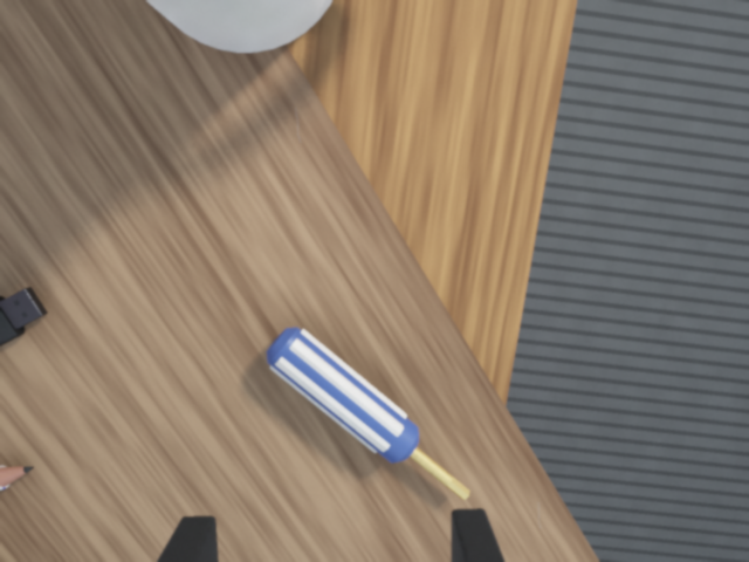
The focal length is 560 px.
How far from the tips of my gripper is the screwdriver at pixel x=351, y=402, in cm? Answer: 6.3 centimetres.
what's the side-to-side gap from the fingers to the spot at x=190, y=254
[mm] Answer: 59 millimetres left.
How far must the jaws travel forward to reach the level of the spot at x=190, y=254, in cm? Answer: 7.6 centimetres.
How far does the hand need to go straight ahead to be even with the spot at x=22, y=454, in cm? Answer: 7.8 centimetres.
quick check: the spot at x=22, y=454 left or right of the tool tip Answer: Left.
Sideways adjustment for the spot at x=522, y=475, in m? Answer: 0.075 metres right.
